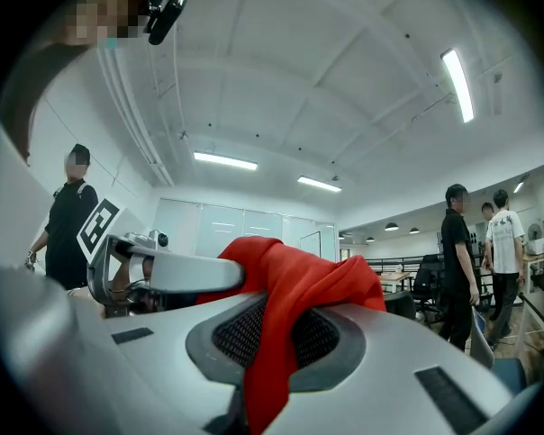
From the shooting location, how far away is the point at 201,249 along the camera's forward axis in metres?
3.08

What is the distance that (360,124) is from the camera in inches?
91.37

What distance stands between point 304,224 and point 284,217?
749 mm

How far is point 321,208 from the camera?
4.74m

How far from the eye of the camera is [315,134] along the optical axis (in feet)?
9.24

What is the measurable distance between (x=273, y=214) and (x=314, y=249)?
5.433 ft

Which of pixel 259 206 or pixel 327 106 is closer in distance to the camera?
pixel 327 106

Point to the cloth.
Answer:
(298, 279)

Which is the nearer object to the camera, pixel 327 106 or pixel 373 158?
pixel 327 106

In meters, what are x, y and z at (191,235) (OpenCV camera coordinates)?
(-2.008, 0.435, 3.096)

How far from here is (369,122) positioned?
219.2 cm

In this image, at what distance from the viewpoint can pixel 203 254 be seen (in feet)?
10.05

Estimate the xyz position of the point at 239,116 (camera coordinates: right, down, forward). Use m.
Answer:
(-0.702, -2.131, 2.478)

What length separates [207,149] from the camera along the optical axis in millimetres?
3117

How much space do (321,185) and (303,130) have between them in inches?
52.98

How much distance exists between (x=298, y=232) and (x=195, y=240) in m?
2.92

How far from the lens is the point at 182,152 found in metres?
3.13
